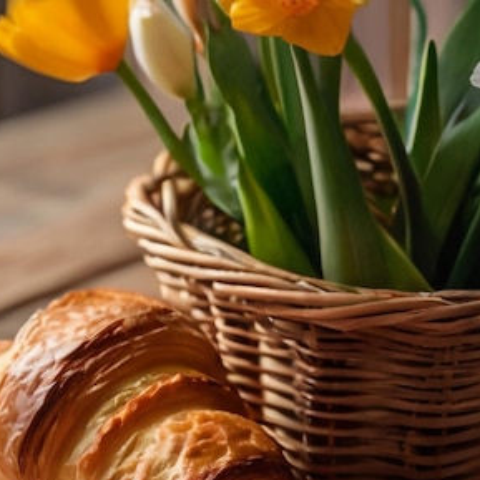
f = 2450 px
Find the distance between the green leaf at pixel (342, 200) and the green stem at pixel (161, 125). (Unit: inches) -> 3.9 inches
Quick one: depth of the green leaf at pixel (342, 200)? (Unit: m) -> 0.905 meters
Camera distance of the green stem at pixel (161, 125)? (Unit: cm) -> 96.9 centimeters
